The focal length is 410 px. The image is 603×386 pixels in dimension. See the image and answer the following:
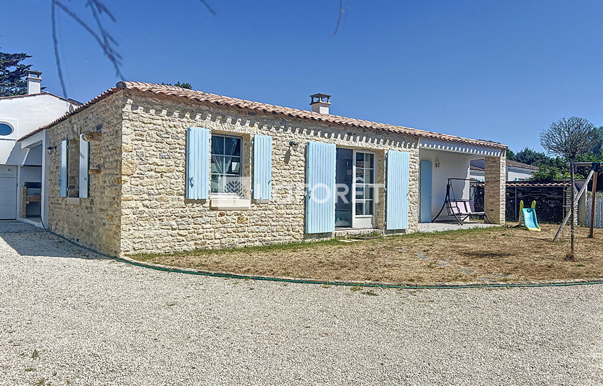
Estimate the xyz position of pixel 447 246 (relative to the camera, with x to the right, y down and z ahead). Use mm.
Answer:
(3004, 1107, 8367)

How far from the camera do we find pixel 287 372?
8.29ft

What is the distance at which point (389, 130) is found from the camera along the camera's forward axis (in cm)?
970

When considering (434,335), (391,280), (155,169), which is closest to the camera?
(434,335)

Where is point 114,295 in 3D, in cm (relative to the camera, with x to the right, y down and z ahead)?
(-200, 110, 437)

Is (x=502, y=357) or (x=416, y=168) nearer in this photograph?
(x=502, y=357)

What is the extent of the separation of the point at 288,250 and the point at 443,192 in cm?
833

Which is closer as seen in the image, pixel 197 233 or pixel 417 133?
pixel 197 233

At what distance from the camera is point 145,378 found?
7.89 ft

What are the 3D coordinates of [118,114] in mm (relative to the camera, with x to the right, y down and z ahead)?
(-2920, -1261, 6500)

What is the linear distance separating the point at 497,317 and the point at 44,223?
1073 cm

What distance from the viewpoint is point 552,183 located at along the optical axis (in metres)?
14.7

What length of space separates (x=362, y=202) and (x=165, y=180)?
4.84 m

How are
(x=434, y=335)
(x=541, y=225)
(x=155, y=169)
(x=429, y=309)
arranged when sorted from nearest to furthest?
(x=434, y=335) → (x=429, y=309) → (x=155, y=169) → (x=541, y=225)

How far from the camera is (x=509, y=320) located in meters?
3.66

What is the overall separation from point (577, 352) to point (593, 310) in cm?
142

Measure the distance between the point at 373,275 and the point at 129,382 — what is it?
11.8 ft

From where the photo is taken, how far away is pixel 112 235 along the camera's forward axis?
21.9 ft

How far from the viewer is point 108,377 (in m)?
2.42

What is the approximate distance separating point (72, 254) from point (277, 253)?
11.4ft

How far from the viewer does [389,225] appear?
9.89m

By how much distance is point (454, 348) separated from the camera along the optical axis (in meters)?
2.96

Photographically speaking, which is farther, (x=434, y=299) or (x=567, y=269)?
(x=567, y=269)
